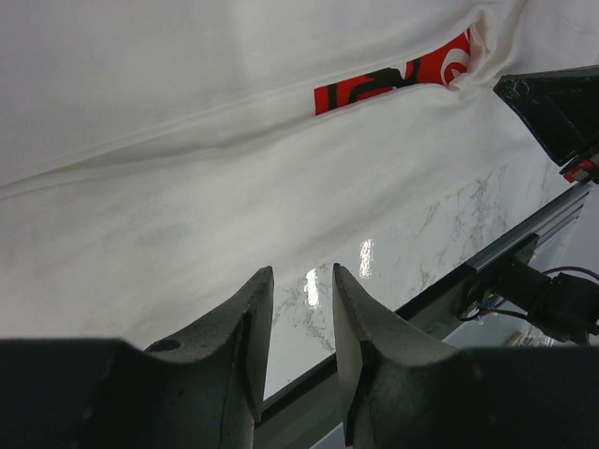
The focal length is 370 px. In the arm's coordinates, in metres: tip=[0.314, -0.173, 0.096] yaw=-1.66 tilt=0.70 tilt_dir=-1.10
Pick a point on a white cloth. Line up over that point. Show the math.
White cloth: at (125, 250)
Spot straight below the gripper: (212, 196)
Offset right in the picture ≈ -0.052 m
Offset up in the picture ≈ -0.018 m
Picture right, in the arm's axes = (cos(yaw), sin(yaw)) = (cos(-1.66), sin(-1.66)) = (-0.089, -0.996)
Picture up, in the arm's axes = (-sin(yaw), cos(yaw)) = (0.996, -0.089)
Move = offset right · picture right + offset up · picture up = -0.052 · (-0.089, -0.996) + (-0.018) · (0.996, -0.089) = (-0.013, 0.053) m
Target = tip + move = (0.314, -0.173) + (-0.013, 0.053) = (0.301, -0.120) m
Distance to move = √((-0.013)² + 0.053²) = 0.055 m
Lined up already (within 0.02 m)? 0.055 ≥ 0.02, so no
